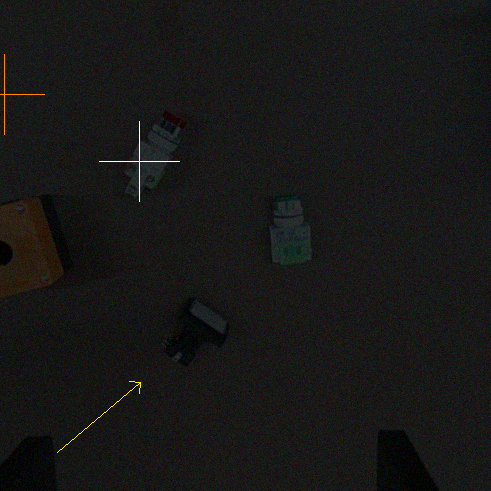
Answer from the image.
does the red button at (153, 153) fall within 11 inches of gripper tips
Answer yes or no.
no

